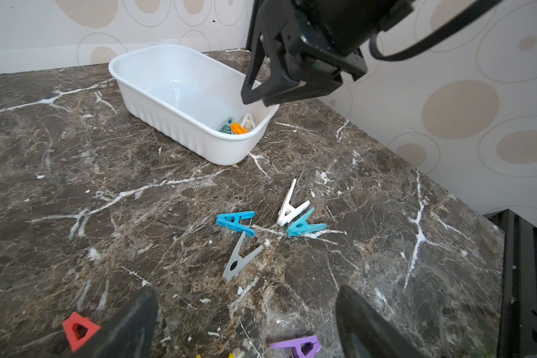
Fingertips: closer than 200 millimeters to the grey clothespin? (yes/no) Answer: yes
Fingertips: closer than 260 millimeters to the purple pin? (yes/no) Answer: yes
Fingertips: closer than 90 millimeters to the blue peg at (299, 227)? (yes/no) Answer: no
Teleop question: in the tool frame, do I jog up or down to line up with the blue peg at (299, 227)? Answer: down
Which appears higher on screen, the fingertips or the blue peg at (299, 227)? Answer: the blue peg at (299, 227)
